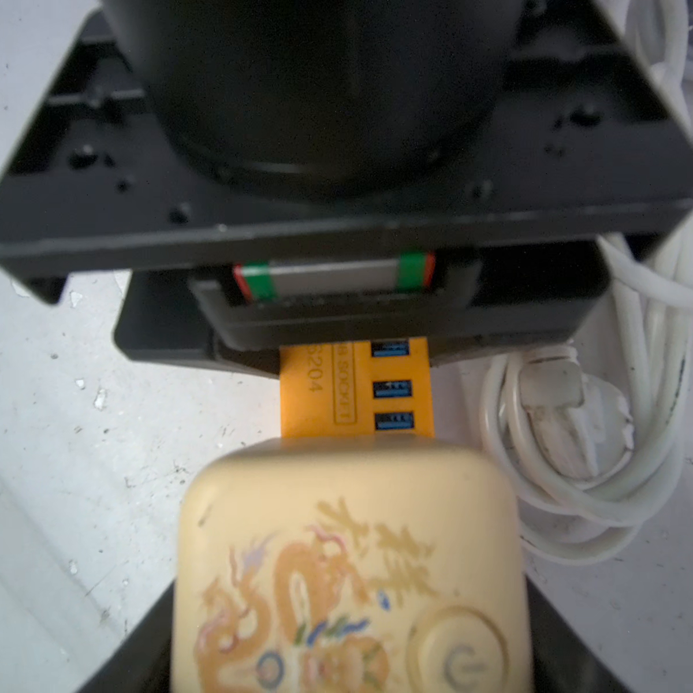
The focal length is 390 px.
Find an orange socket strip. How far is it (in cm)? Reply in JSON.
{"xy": [348, 391], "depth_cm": 10.8}
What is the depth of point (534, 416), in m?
0.133
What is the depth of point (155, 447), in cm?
15.1
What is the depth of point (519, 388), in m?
0.140
